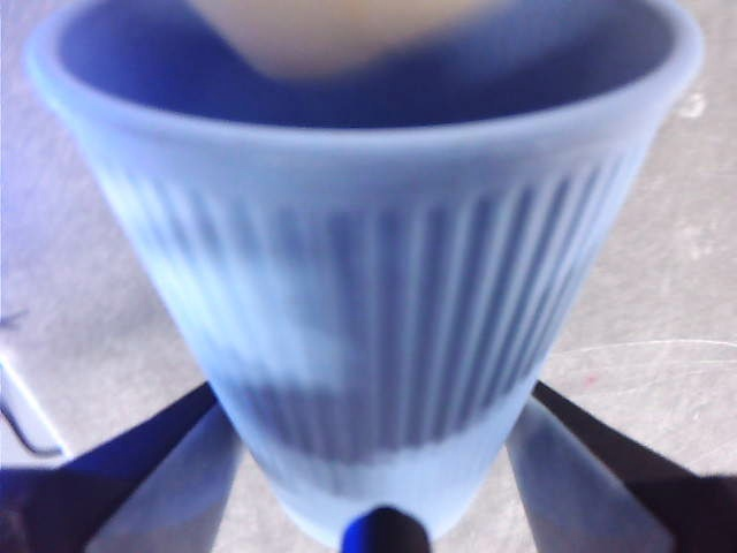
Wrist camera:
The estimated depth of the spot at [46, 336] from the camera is 0.16 m.
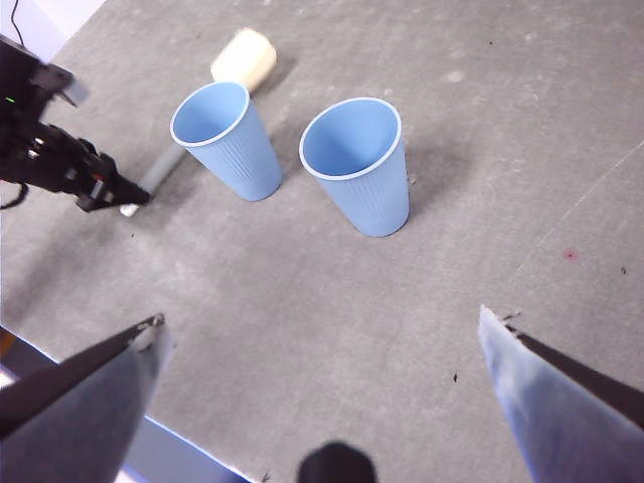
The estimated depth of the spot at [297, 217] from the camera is 0.47 m.
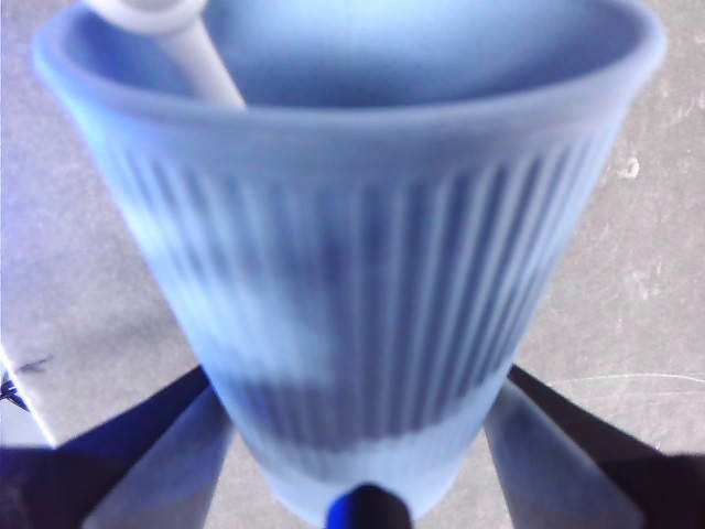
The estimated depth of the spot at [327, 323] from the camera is 0.07 m.
